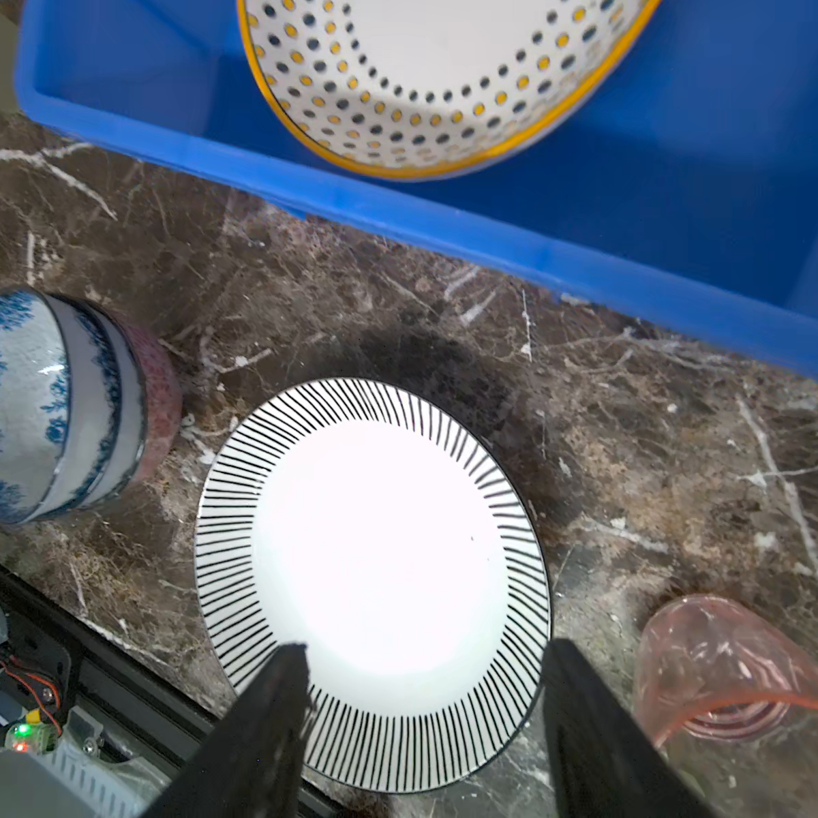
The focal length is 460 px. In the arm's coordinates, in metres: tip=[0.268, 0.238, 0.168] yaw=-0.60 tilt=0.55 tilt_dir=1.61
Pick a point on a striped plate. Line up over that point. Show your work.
Striped plate: at (369, 549)
Going straight down, the gripper lands at: (513, 512)
Error right in the image ~ -0.089 m
Error up in the image ~ -0.035 m
Image right, in the arm's axes = (cos(yaw), sin(yaw)) = (cos(-0.60), sin(-0.60)) = (0.825, -0.565)
Image up, in the arm's axes = (-sin(yaw), cos(yaw)) = (0.565, 0.825)
Move = error right * image right + error up * image up = -0.089 * (0.825, -0.565) + (-0.035) * (0.565, 0.825) = (-0.093, 0.021) m
Target = tip + move = (0.268, 0.238) + (-0.093, 0.021) = (0.175, 0.259) m
Distance to move = sqrt((-0.093)**2 + 0.021**2) = 0.095 m
Lined up before moving (within 0.02 m)? 0.095 >= 0.02, so no
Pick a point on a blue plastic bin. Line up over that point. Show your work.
Blue plastic bin: at (810, 183)
Going straight down, the gripper lands at: (513, 512)
Error right in the image ~ 0.118 m
Error up in the image ~ 0.133 m
Image right, in the arm's axes = (cos(yaw), sin(yaw)) = (cos(-0.60), sin(-0.60)) = (0.825, -0.565)
Image up, in the arm's axes = (-sin(yaw), cos(yaw)) = (0.565, 0.825)
Move = error right * image right + error up * image up = 0.118 * (0.825, -0.565) + 0.133 * (0.565, 0.825) = (0.172, 0.043) m
Target = tip + move = (0.268, 0.238) + (0.172, 0.043) = (0.440, 0.281) m
Distance to move = sqrt(0.172**2 + 0.043**2) = 0.177 m
Lined up before moving (within 0.02 m)? 0.177 >= 0.02, so no
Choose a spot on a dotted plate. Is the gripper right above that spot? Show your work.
Dotted plate: at (410, 89)
Going straight down, the gripper lands at: (513, 512)
Error right in the image ~ -0.050 m
Error up in the image ~ 0.189 m
Image right, in the arm's axes = (cos(yaw), sin(yaw)) = (cos(-0.60), sin(-0.60)) = (0.825, -0.565)
Image up, in the arm's axes = (-sin(yaw), cos(yaw)) = (0.565, 0.825)
Move = error right * image right + error up * image up = -0.050 * (0.825, -0.565) + 0.189 * (0.565, 0.825) = (0.066, 0.184) m
Target = tip + move = (0.268, 0.238) + (0.066, 0.184) = (0.334, 0.422) m
Distance to move = sqrt(0.066**2 + 0.184**2) = 0.195 m
Lined up (within 0.02 m)? 0.195 >= 0.02, so no
